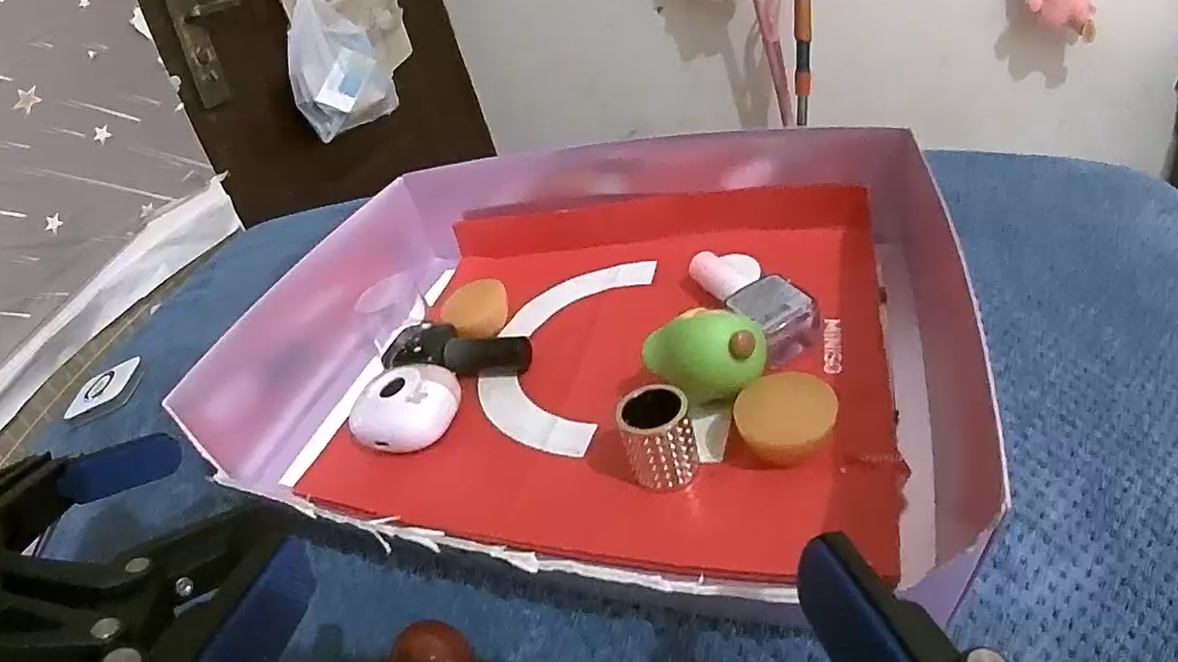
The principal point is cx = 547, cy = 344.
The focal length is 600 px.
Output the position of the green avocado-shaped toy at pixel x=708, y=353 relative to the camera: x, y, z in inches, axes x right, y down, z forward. (2.2, -0.2, 8.1)
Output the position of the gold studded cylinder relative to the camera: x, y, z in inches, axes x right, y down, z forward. (1.4, 0.6, 8.3)
